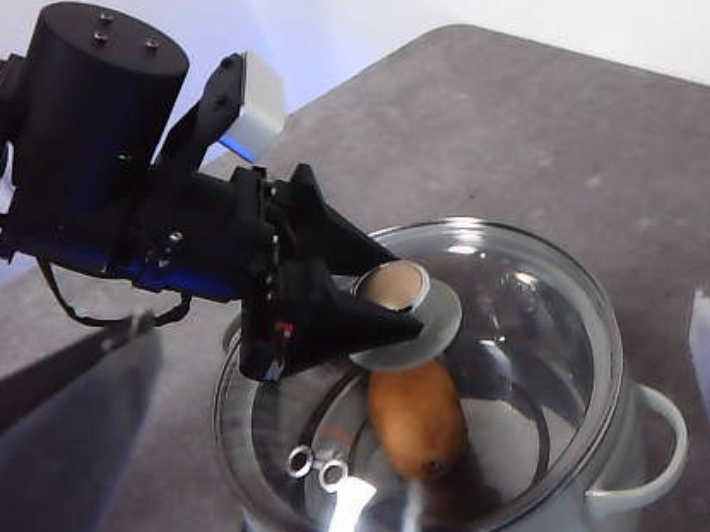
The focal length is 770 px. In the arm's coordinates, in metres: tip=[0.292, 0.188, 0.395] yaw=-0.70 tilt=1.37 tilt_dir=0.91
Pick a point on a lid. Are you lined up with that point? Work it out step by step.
Lid: pixel (531, 360)
Where the gripper would land if lowered straight down: below the image
Error right in the image ≈ 0.024 m
Error up in the image ≈ 0.278 m
Image right, in the arm's axes = (cos(yaw), sin(yaw)) = (cos(-0.70), sin(-0.70)) = (0.765, -0.644)
Image up, in the arm's axes = (-sin(yaw), cos(yaw)) = (0.644, 0.765)
Move = error right * image right + error up * image up = 0.024 * (0.765, -0.644) + 0.278 * (0.644, 0.765) = (0.197, 0.197) m
Goal = tip + move = (0.292, 0.188) + (0.197, 0.197) = (0.489, 0.385) m
Length of the move = sqrt(0.197^2 + 0.197^2) = 0.279 m
Lined up (within 0.02 m)? 0.279 >= 0.02, so no
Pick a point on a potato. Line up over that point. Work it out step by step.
Potato: pixel (413, 402)
Where the gripper would land if lowered straight down: below the image
Error right in the image ≈ -0.050 m
Error up in the image ≈ 0.215 m
Image right, in the arm's axes = (cos(yaw), sin(yaw)) = (cos(-0.70), sin(-0.70)) = (0.765, -0.644)
Image up, in the arm's axes = (-sin(yaw), cos(yaw)) = (0.644, 0.765)
Move = error right * image right + error up * image up = -0.050 * (0.765, -0.644) + 0.215 * (0.644, 0.765) = (0.100, 0.197) m
Goal = tip + move = (0.292, 0.188) + (0.100, 0.197) = (0.392, 0.385) m
Length of the move = sqrt(0.100^2 + 0.197^2) = 0.221 m
Already lined up (within 0.02 m)? 0.221 >= 0.02, so no
